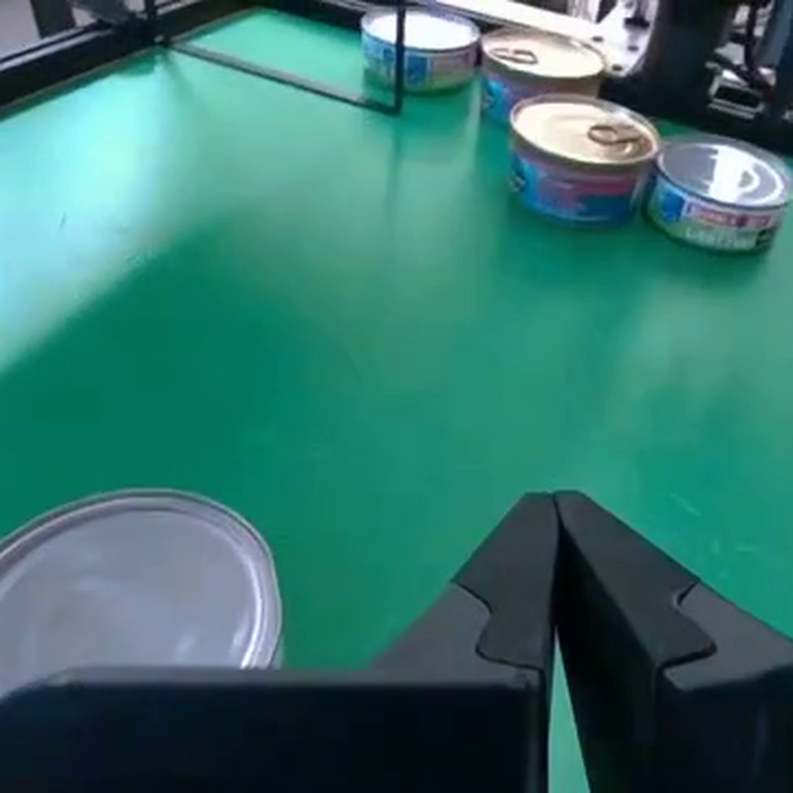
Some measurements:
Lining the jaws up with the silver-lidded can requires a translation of 113 mm to the left and 59 mm down.
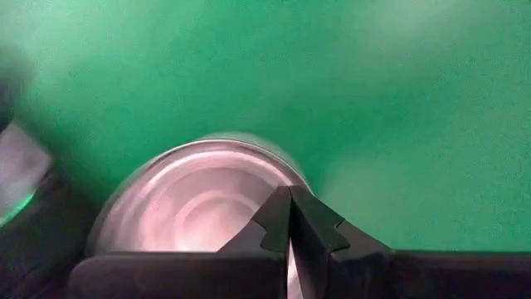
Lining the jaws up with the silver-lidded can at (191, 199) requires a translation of 48 mm to the left and 13 mm down.
